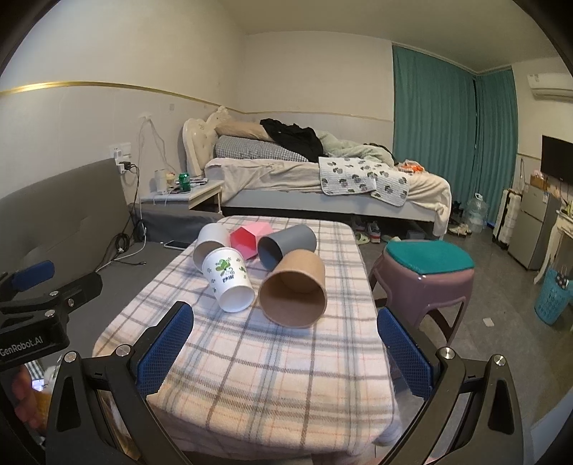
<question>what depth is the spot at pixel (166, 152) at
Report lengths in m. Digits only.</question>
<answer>1.3</answer>
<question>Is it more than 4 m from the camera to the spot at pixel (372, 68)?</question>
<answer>No</answer>
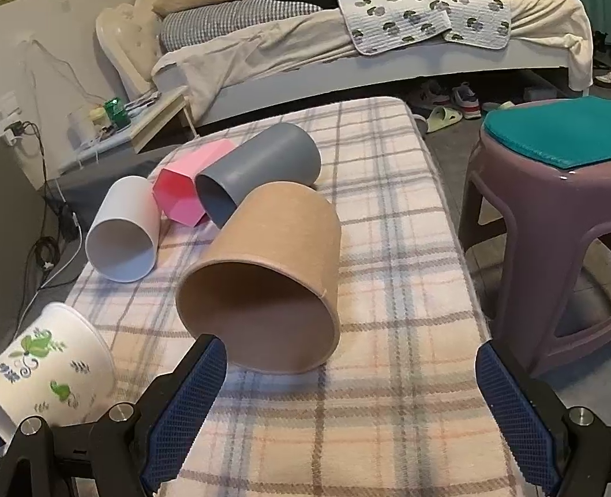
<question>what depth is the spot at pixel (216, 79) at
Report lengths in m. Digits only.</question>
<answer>1.4</answer>
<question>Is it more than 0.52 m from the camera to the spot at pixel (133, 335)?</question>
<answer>No</answer>
